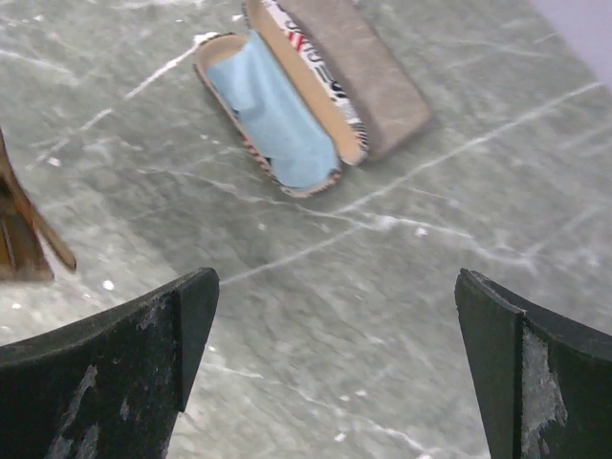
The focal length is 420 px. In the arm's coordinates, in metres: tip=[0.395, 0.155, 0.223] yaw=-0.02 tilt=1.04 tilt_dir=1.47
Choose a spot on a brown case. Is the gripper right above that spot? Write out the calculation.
Brown case: at (393, 109)
Where the gripper would land: (310, 289)
Error right in the picture ≈ 0.065 m
Error up in the picture ≈ 0.151 m
Picture right, in the arm's axes = (cos(yaw), sin(yaw)) = (cos(-0.02), sin(-0.02)) = (1.000, -0.020)
Picture up, in the arm's axes = (-sin(yaw), cos(yaw)) = (0.020, 1.000)
Move = error right × picture right + error up × picture up = 0.065 × (1.000, -0.020) + 0.151 × (0.020, 1.000) = (0.068, 0.150) m
New position = tip + move = (0.395, 0.155) + (0.068, 0.150) = (0.463, 0.305) m
Length of the move = √(0.068² + 0.150²) = 0.165 m
Lined up (within 0.02 m)? 0.165 ≥ 0.02, so no
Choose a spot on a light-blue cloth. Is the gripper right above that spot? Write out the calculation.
Light-blue cloth: at (289, 138)
Where the gripper would land: (310, 289)
Error right in the picture ≈ -0.022 m
Error up in the picture ≈ 0.128 m
Picture right, in the arm's axes = (cos(yaw), sin(yaw)) = (cos(-0.02), sin(-0.02)) = (1.000, -0.020)
Picture up, in the arm's axes = (-sin(yaw), cos(yaw)) = (0.020, 1.000)
Move = error right × picture right + error up × picture up = -0.022 × (1.000, -0.020) + 0.128 × (0.020, 1.000) = (-0.019, 0.128) m
New position = tip + move = (0.395, 0.155) + (-0.019, 0.128) = (0.376, 0.283) m
Length of the move = √((-0.019)² + 0.128²) = 0.129 m
Lined up (within 0.02 m)? 0.129 ≥ 0.02, so no
